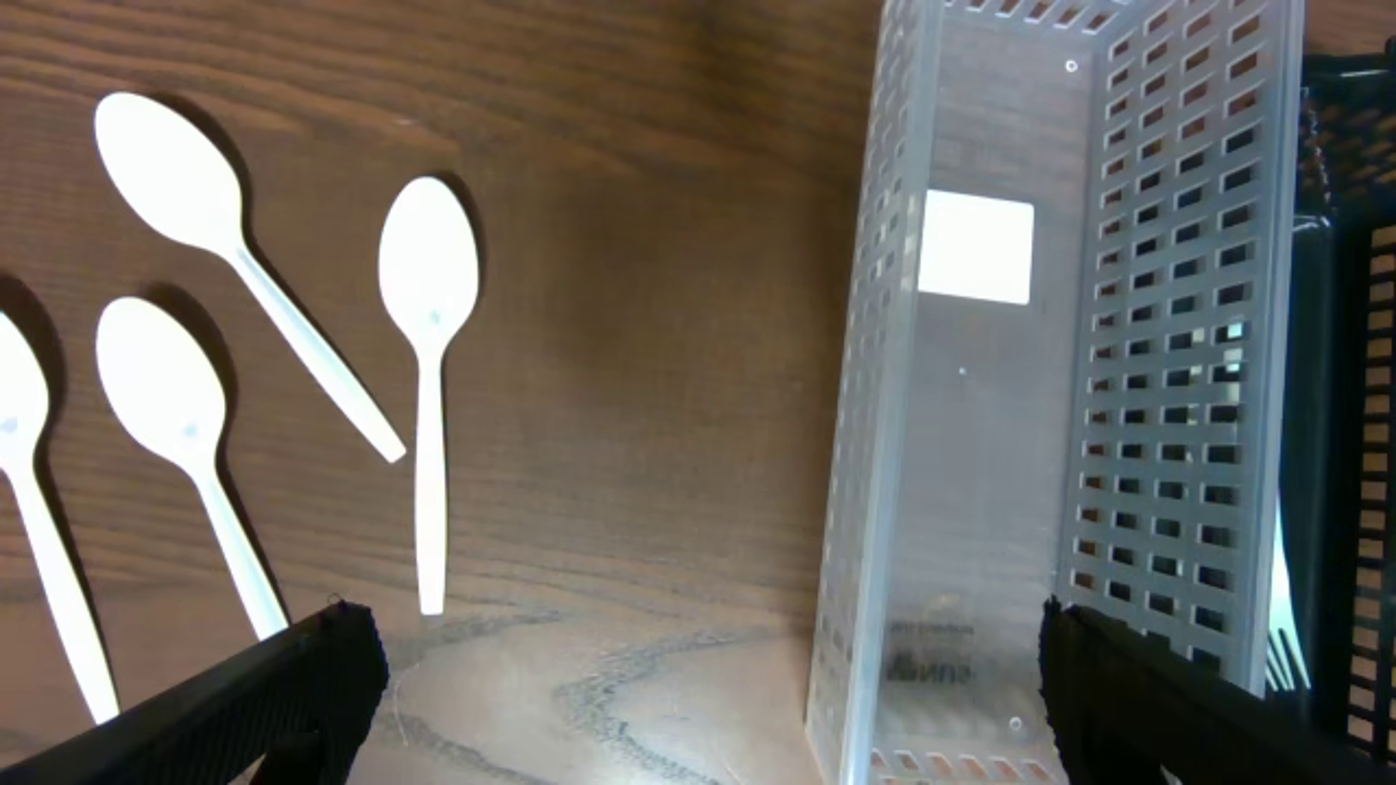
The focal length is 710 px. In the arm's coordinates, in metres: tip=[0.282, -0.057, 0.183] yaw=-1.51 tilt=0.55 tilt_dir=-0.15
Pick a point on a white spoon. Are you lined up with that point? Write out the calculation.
White spoon: at (428, 269)
Going straight down, the gripper lands at: (639, 515)
Offset right in the picture ≈ -0.085 m
Offset up in the picture ≈ 0.097 m
Picture right, in the arm's axes = (cos(yaw), sin(yaw)) = (cos(-1.51), sin(-1.51)) = (0.061, -0.998)
Picture up, in the arm's axes = (-sin(yaw), cos(yaw)) = (0.998, 0.061)
Move = offset right × picture right + offset up × picture up = -0.085 × (0.061, -0.998) + 0.097 × (0.998, 0.061) = (0.092, 0.091) m
Target = tip + move = (0.282, -0.057) + (0.092, 0.091) = (0.374, 0.034) m
Distance to move = √(0.092² + 0.091²) = 0.129 m
Lined up (within 0.02 m)? 0.129 ≥ 0.02, so no
